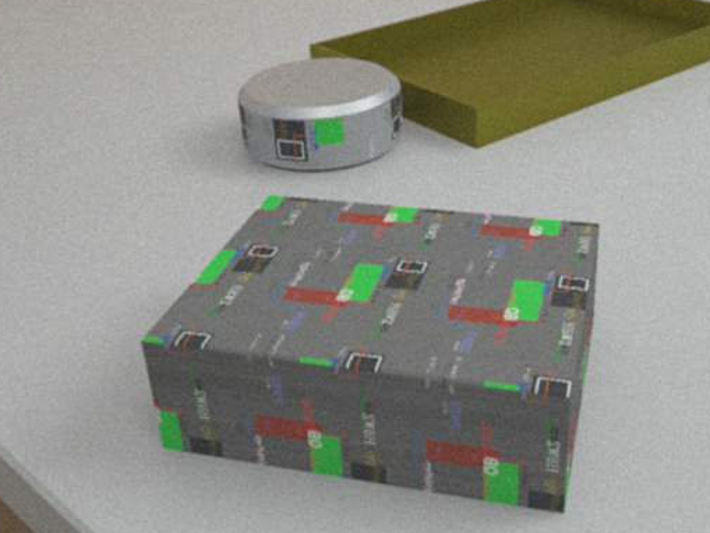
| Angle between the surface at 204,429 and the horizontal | 90 deg |
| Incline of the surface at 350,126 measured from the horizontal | 90 deg |
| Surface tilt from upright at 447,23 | 0 deg |
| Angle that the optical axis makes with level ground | 31 deg |
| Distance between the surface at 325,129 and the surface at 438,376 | 225 mm |
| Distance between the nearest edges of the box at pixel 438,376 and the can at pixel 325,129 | 104 mm |
